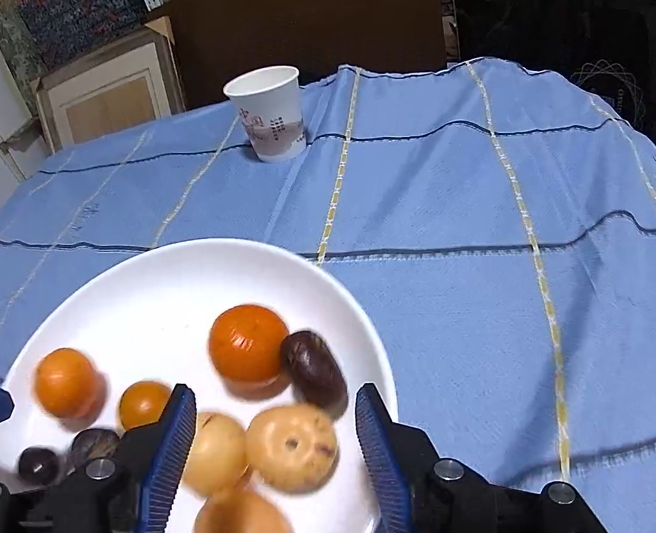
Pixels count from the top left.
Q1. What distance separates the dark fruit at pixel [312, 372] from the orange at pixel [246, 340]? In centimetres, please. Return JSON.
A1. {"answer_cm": 4.0}

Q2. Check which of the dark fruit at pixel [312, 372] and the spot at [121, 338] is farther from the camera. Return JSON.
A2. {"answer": "spot at [121, 338]"}

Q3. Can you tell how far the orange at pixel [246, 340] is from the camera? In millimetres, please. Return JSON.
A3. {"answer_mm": 191}

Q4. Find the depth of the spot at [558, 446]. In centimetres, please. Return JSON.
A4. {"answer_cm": 14.8}

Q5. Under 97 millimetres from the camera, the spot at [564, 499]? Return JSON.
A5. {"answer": true}

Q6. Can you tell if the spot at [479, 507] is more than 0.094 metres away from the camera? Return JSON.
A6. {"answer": false}

